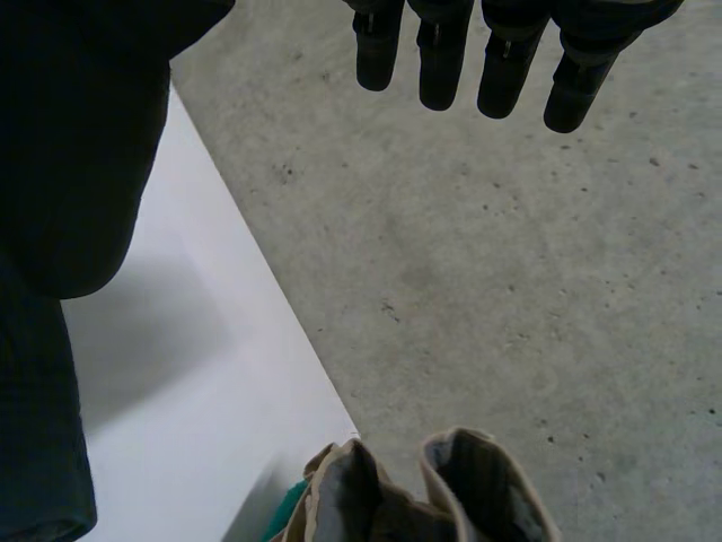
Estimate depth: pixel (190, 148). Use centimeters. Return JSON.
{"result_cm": 49.6}

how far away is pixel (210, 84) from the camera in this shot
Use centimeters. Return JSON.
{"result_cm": 53.8}

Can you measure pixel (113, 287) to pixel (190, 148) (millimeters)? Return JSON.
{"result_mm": 271}

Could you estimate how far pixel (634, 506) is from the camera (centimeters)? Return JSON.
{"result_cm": 53.0}

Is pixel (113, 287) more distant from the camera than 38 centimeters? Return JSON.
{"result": false}

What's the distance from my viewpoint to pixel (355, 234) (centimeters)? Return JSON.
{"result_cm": 53.6}

